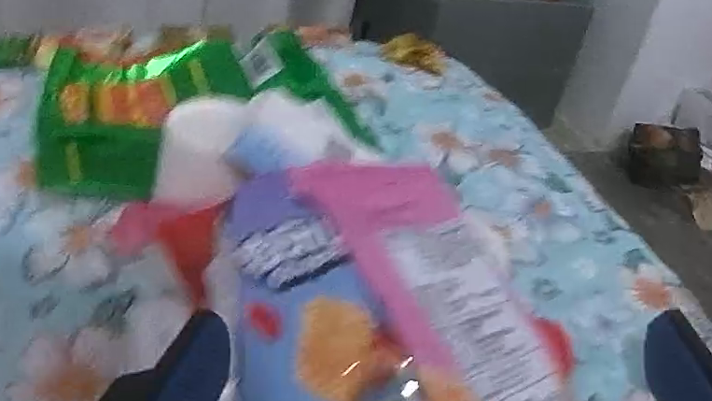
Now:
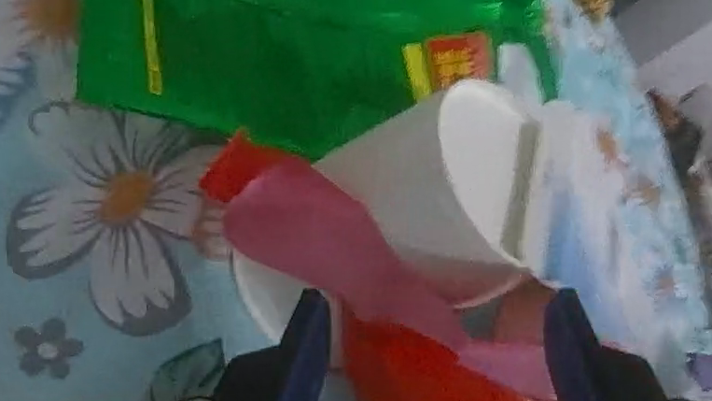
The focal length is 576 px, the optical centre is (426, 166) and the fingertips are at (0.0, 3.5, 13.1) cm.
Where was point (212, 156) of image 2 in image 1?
[121, 210]
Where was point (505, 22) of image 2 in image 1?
[301, 91]
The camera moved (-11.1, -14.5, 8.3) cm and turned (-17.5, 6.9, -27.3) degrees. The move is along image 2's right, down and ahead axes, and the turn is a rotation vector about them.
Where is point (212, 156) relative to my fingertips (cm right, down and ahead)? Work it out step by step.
In image 1: (121, 210)
Lens distortion: large, but it mostly cancels out here
Without the rotation = (121, 210) rotated by (17.5, -6.9, 27.3) degrees = (64, -153)
Parallax in y = -153 - 156 = -309 px
Pixels from centre = -153 - 166 = -319 px
Depth = (focal length * move down - pixels from centre * move ahead) / parallax = (576 * (-14.5) - (-319) * 8.3) / (-309) = (-8352 - (-2647.7)) / (-309) = -5704.3 / (-309) = 18.5 cm
Right of the camera ~ -7.2 cm
Down from the camera ~ -0.3 cm
Offset = (right, down, depth) - fingertips = (-7.2, -0.3, 18.5) - (0.0, 3.5, 13.1) = (-7.2, -3.8, 5.4) cm
Between the fingers? no
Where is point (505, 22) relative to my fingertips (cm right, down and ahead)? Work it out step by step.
In image 1: (301, 91)
Lens distortion: small
Without the rotation = (301, 91) rotated by (17.5, -6.9, 27.3) degrees = (312, -177)
Parallax in y = -177 - 22 = -199 px
Pixels from centre = -177 - 166 = -343 px
Depth = (focal length * move down - pixels from centre * move ahead) / parallax = (576 * (-14.5) - (-343) * 8.3) / (-199) = (-8352 - (-2846.9)) / (-199) = -5505.1 / (-199) = 27.7 cm
Right of the camera ~ 3.9 cm
Down from the camera ~ -7.0 cm
Offset = (right, down, depth) - fingertips = (3.9, -7.0, 27.7) - (0.0, 3.5, 13.1) = (3.9, -10.5, 14.6) cm
Between the fingers? no
